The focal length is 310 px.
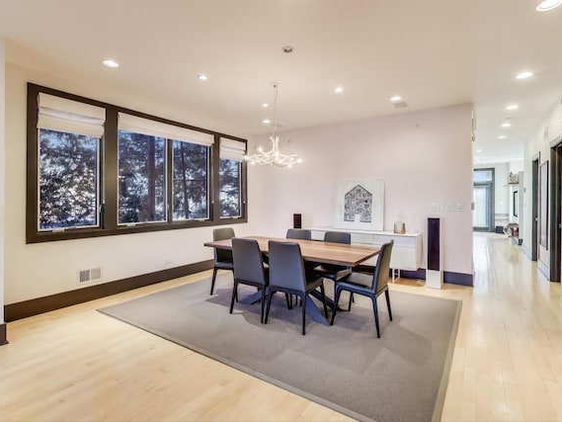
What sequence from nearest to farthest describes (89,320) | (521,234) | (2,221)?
(2,221)
(89,320)
(521,234)

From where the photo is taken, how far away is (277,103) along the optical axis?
4707mm

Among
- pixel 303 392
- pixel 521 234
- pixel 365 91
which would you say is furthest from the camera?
pixel 521 234

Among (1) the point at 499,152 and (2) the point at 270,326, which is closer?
(2) the point at 270,326

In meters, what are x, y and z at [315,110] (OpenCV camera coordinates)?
(0.57, -1.64, 5.07)

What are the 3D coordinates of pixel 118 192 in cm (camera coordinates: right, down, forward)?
(-235, -27, 457)

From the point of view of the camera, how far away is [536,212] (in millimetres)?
6476

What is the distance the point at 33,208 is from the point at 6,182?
1.20ft

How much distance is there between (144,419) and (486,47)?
4104mm

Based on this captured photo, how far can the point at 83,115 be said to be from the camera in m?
4.12

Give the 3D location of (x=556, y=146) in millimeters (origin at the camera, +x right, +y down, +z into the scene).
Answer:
(4396, -1023, 4849)

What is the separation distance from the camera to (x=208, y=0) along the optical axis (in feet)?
7.55

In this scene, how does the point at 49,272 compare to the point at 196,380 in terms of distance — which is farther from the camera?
the point at 49,272

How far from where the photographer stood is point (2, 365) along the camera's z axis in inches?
101

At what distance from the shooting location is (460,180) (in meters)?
4.76

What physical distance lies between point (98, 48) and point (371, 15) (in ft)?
8.44

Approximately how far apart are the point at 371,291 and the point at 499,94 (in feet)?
11.4

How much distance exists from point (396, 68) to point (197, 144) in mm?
3739

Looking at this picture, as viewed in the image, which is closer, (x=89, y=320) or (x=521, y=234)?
(x=89, y=320)

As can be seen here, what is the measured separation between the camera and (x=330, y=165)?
19.9 ft

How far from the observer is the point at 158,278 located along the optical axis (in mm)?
5048

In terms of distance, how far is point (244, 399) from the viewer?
6.86 feet

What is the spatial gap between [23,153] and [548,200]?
25.3 ft
